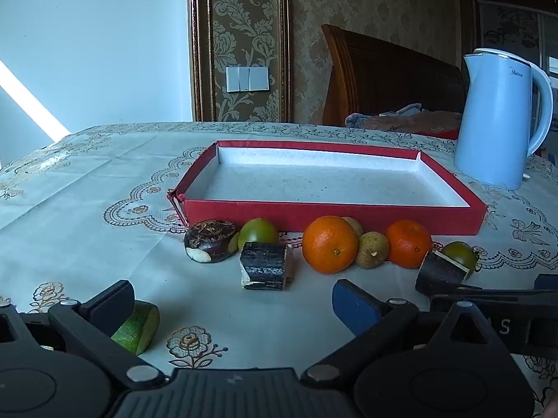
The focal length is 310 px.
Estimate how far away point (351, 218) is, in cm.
24.7
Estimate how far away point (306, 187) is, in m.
0.369
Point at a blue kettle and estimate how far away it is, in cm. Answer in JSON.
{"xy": [494, 143], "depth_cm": 36.6}
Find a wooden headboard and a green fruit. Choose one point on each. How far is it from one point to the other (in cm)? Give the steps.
Wooden headboard: pixel (377, 77), depth: about 129.2 cm
Green fruit: pixel (261, 231), depth: about 23.5 cm
Offset in the image plane: about 95.0 cm
Depth offset = 129.2 - 23.5 = 105.7 cm
Straight-line distance = sqrt(offset in the image plane^2 + depth offset^2) = sqrt(95.0^2 + 105.7^2) = 142.1 cm
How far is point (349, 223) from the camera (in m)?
0.223
